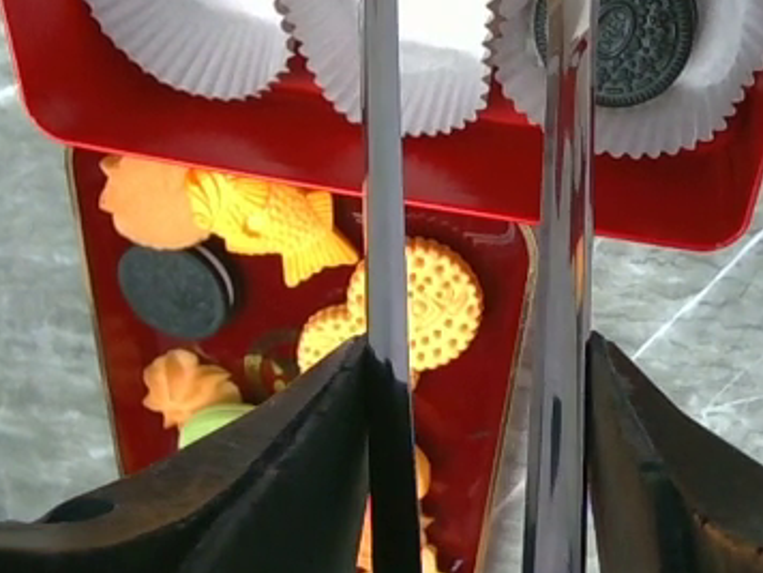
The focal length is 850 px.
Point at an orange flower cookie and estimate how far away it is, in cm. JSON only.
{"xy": [181, 385], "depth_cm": 34.9}
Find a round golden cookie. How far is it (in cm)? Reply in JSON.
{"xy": [442, 288], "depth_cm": 29.4}
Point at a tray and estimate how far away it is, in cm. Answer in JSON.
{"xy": [461, 400], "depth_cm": 33.1}
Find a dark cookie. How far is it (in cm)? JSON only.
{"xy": [648, 7], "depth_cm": 22.9}
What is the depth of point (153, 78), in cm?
25.8
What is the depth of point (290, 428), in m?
0.100
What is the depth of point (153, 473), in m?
0.088
